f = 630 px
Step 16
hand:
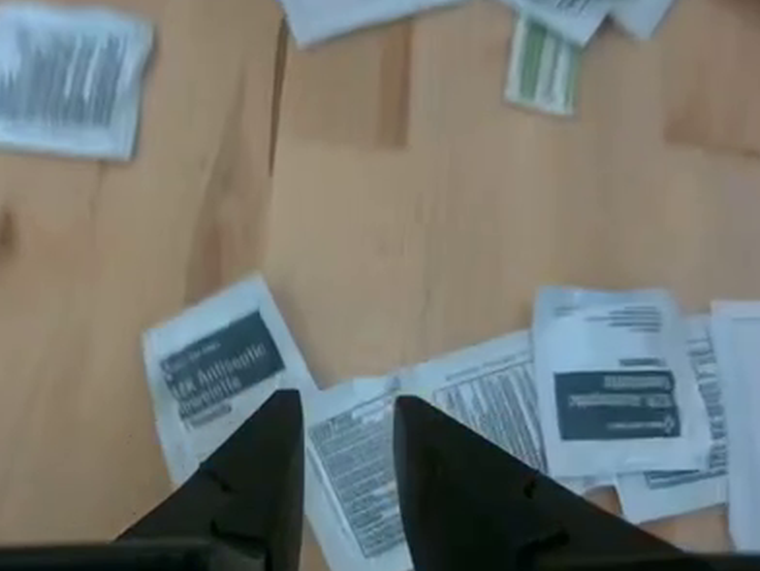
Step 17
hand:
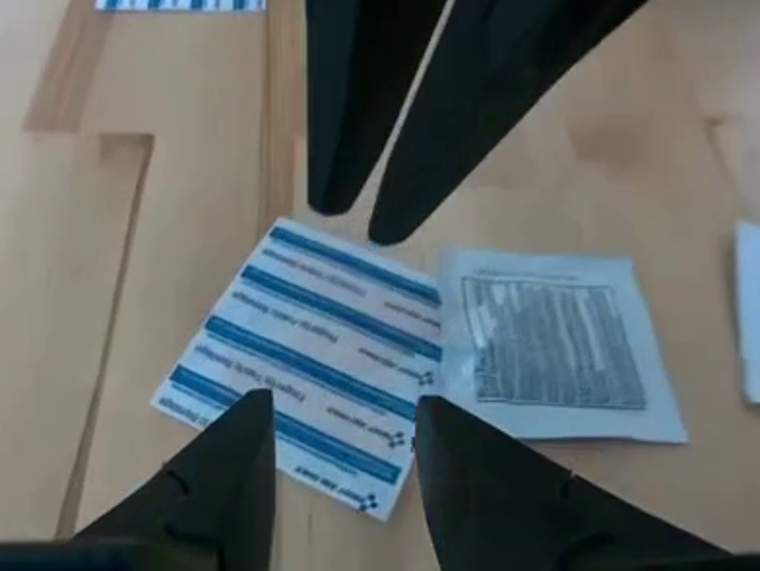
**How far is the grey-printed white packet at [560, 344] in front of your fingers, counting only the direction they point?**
About 0.047 m, forward only.

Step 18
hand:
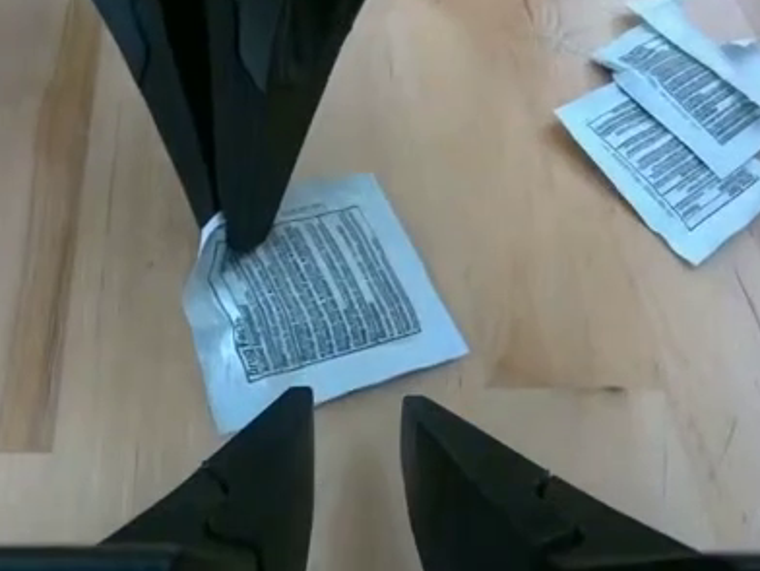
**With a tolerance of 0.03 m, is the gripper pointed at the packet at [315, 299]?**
Yes.

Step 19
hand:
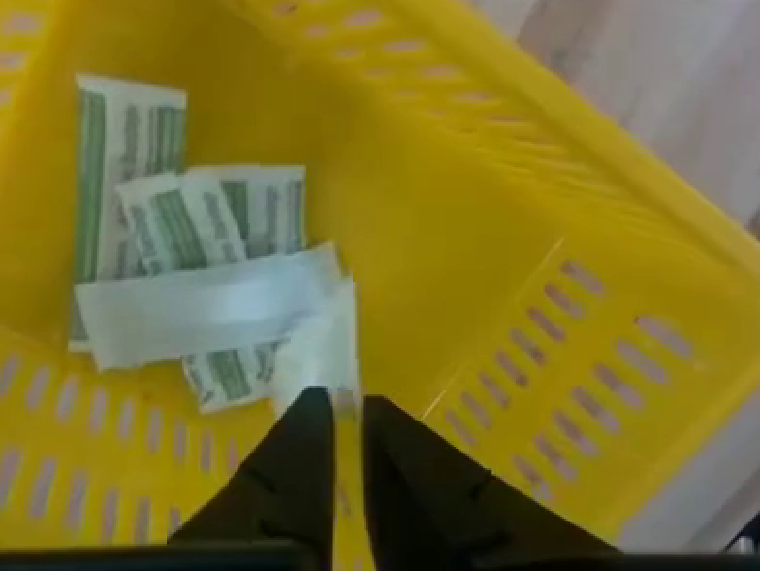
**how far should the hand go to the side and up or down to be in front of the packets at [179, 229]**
Move 0.035 m to the left and 0.026 m up.

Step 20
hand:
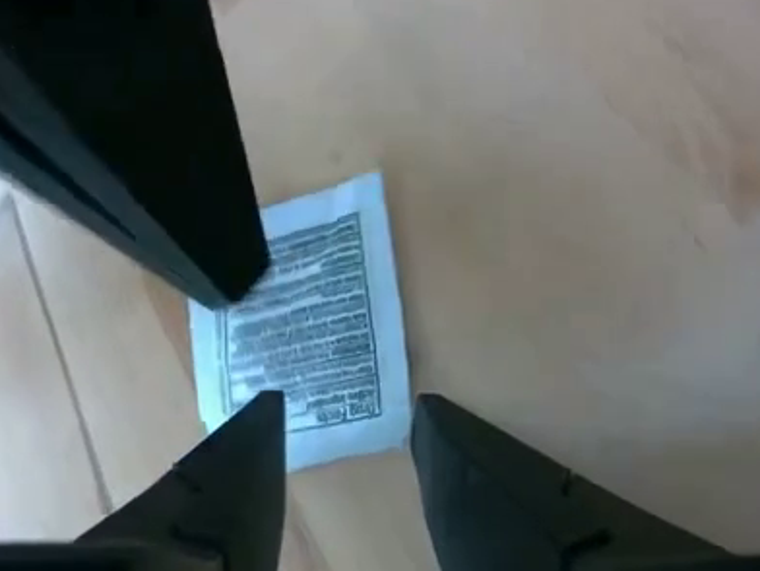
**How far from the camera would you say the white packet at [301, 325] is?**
Roughly 0.108 m.

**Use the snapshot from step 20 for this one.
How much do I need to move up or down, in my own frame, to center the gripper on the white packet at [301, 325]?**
0.016 m up relative to the gripper axis.

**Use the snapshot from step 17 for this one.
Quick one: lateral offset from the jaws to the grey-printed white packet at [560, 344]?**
0.055 m to the right, approximately.

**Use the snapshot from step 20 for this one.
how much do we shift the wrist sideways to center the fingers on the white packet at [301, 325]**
About 0.009 m to the left.

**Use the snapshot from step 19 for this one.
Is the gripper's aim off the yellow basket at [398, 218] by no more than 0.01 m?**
No.

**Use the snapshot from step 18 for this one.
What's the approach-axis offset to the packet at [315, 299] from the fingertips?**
Around 0.032 m forward.

